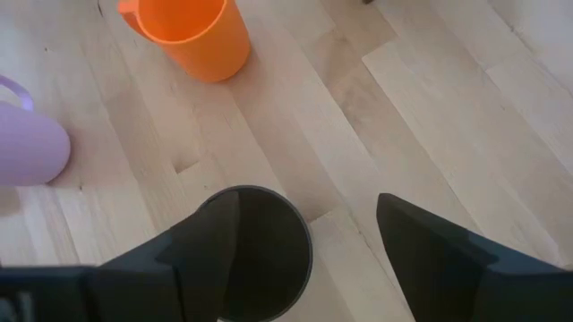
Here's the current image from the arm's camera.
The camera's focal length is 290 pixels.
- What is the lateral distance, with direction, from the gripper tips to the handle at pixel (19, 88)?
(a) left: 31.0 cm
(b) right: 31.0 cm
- a
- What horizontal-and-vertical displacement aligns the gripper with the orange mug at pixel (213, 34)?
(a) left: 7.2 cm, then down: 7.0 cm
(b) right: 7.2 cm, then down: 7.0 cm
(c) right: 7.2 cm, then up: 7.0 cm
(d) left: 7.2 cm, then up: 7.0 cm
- d
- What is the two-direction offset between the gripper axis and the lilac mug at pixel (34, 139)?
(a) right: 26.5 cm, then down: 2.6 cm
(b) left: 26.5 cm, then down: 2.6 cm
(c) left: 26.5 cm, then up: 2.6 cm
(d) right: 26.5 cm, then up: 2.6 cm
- b
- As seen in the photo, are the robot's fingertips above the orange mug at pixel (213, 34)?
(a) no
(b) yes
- a
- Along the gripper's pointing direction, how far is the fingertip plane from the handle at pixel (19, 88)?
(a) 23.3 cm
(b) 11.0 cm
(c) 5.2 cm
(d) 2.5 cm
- a
